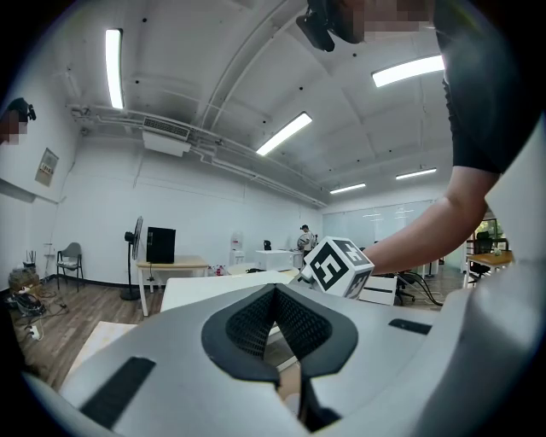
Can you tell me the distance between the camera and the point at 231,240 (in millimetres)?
3068

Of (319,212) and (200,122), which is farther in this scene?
(319,212)

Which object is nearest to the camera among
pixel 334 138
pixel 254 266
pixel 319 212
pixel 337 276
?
pixel 337 276

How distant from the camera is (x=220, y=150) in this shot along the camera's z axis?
2.857m

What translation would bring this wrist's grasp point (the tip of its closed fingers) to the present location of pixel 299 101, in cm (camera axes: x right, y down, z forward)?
(50.3, -229.3, 179.0)

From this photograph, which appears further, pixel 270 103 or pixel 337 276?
pixel 270 103

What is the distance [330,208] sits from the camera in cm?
530.9

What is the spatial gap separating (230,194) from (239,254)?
154.2cm

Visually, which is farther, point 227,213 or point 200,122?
point 227,213

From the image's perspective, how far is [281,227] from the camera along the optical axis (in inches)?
163.96

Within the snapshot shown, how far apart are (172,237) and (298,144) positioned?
3.503m

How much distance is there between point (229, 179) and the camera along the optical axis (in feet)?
10.562

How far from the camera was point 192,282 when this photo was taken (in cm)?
32.1

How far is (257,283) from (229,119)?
3.123 meters

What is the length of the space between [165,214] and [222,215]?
4.211 ft

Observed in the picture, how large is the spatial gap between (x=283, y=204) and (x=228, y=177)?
6.525 feet

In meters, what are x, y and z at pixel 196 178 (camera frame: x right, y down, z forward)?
(-1.786, -0.955, 2.694)

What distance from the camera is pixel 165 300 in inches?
7.62

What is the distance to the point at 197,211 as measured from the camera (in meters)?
2.672

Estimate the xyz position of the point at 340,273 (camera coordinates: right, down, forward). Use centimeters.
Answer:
(9.0, 7.1, 15.1)

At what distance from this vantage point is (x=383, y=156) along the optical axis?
2.991m

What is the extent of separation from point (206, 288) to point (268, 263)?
1294 millimetres

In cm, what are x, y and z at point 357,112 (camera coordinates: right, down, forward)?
(179.1, -226.3, 194.5)

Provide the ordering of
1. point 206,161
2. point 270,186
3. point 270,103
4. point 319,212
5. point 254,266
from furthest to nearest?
point 319,212, point 270,186, point 206,161, point 270,103, point 254,266

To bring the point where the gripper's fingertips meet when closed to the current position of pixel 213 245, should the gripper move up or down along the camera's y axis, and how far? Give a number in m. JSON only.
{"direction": "down", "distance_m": 0.554}

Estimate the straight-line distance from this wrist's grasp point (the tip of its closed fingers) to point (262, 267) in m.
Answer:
1.572

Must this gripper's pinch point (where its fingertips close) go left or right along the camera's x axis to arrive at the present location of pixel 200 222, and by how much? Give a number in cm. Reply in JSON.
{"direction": "left", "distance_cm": 165.3}
